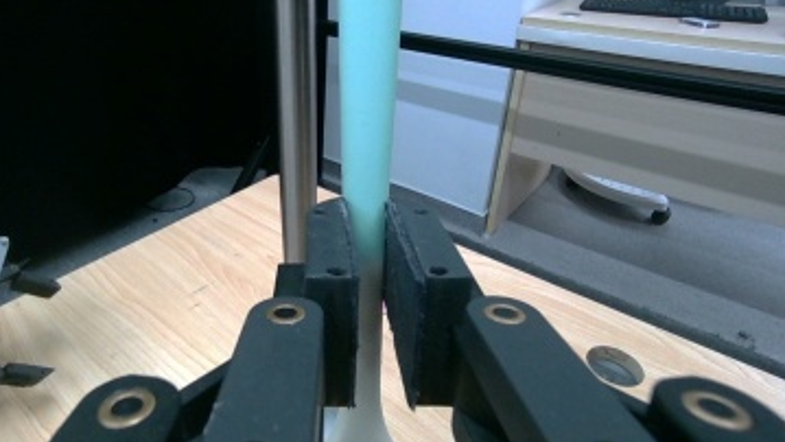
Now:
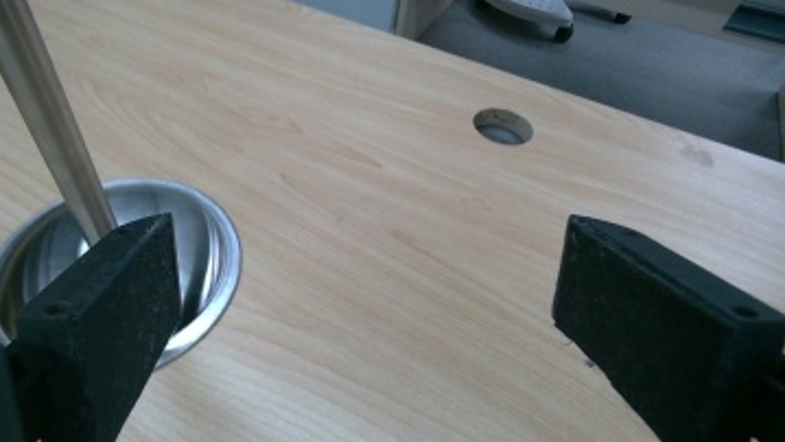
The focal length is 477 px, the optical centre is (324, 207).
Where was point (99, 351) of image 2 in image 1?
on the gripper
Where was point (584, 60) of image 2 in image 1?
[687, 244]
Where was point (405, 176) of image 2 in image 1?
hidden
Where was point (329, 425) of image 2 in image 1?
out of view
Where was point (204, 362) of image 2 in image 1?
out of view
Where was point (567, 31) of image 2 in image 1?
[664, 214]
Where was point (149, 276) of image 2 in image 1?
on the gripper
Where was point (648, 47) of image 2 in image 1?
[758, 232]
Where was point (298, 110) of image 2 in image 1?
hidden
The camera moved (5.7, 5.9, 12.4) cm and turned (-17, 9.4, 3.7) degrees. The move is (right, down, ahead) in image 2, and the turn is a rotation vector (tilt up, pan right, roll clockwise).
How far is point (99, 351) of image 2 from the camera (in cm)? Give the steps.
In image 1: it moves with the camera, so can't triangulate
Estimated depth ~ 6.7 cm
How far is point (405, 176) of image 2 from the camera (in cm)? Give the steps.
In image 1: hidden, so can't triangulate
Estimated depth ~ 35.1 cm
